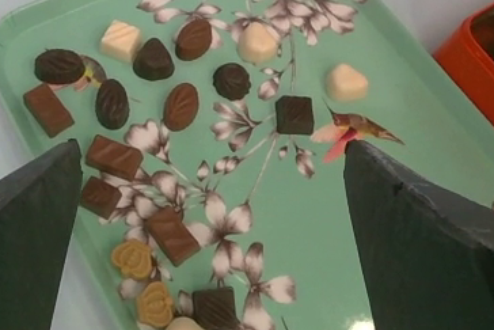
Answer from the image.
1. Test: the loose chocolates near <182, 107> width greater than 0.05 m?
No
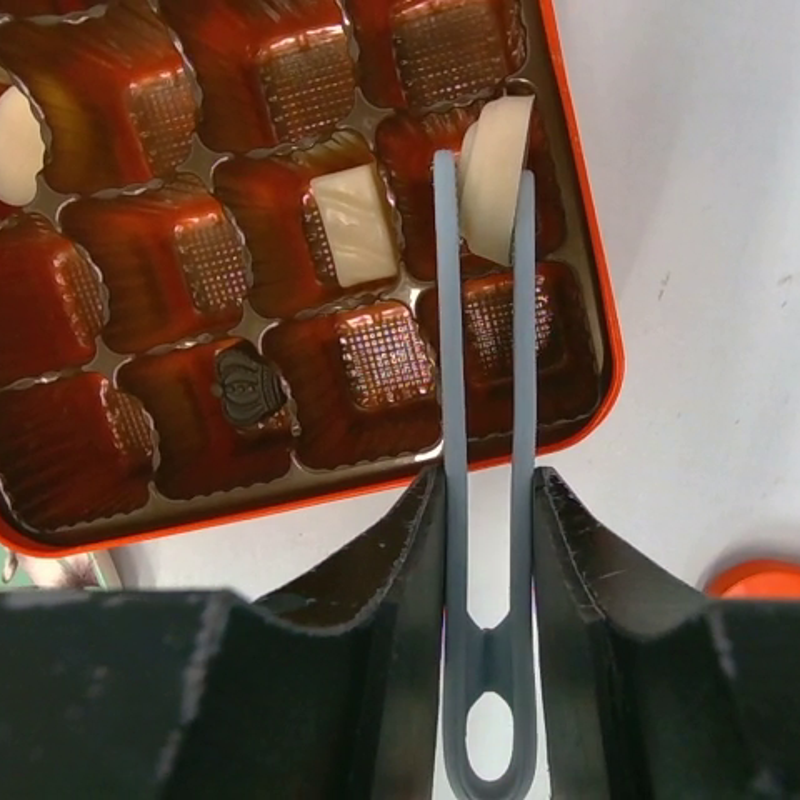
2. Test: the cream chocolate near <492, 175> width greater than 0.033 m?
No
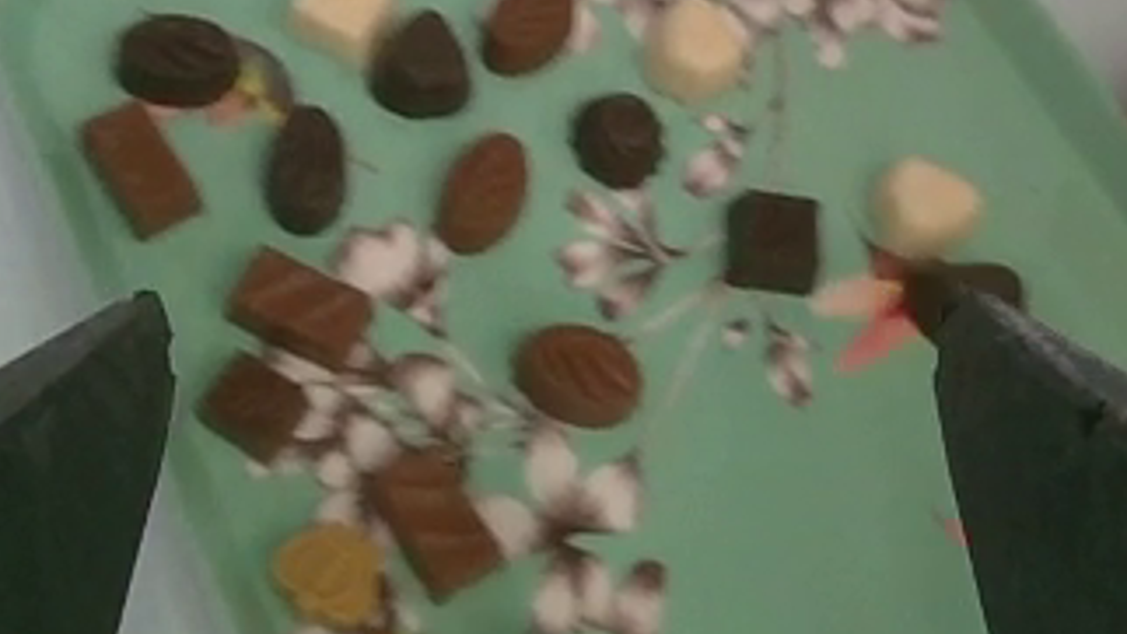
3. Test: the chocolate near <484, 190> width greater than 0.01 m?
Yes
